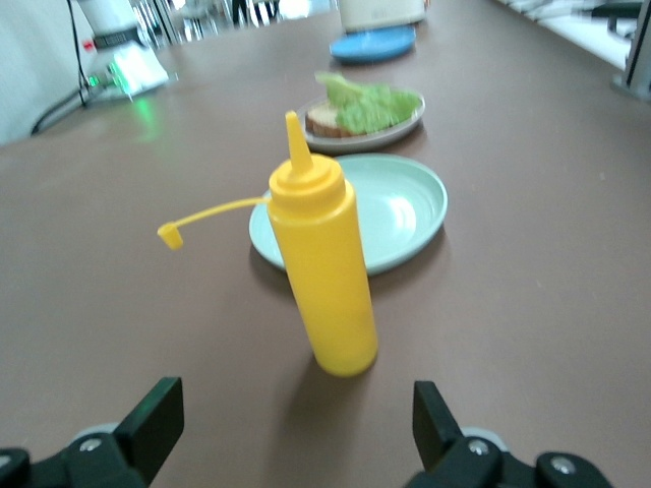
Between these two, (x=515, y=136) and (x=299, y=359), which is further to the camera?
(x=515, y=136)

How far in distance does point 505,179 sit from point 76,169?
0.690 metres

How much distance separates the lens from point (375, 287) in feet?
1.097

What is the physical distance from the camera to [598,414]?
224 millimetres

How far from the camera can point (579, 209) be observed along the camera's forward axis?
0.363 m

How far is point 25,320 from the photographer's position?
0.387 metres

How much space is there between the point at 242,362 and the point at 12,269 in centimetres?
35.9

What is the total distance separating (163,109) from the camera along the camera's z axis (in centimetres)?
88.2

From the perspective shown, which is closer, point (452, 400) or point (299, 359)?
point (452, 400)

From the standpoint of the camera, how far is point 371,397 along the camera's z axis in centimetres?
25.8

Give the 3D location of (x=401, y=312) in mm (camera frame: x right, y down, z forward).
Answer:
(57, 52, 309)

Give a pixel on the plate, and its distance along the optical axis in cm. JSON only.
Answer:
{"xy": [406, 129], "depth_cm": 52.4}

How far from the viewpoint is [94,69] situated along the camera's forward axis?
1009 millimetres

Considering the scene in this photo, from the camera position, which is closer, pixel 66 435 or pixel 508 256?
pixel 66 435

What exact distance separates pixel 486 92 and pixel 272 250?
0.466 meters

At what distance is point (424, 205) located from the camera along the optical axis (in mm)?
393

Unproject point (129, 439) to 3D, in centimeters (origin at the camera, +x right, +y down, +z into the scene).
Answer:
(-5.7, 5.6, 11.2)

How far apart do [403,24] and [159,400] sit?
1167mm
